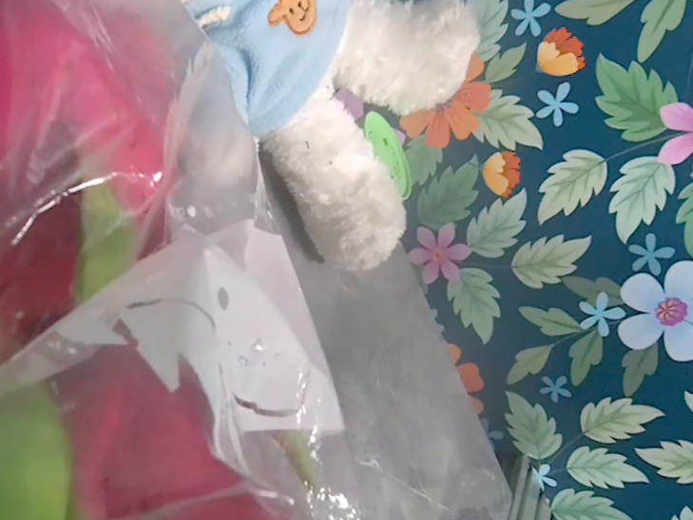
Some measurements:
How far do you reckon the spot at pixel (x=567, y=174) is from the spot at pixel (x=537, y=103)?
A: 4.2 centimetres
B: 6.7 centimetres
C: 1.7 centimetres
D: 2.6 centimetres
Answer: B
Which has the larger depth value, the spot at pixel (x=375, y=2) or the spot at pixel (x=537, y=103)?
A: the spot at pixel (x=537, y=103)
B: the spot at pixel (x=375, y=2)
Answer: A
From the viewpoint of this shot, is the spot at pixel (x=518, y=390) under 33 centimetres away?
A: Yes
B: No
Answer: B
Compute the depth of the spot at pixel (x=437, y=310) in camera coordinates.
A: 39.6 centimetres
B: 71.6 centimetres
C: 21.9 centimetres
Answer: B
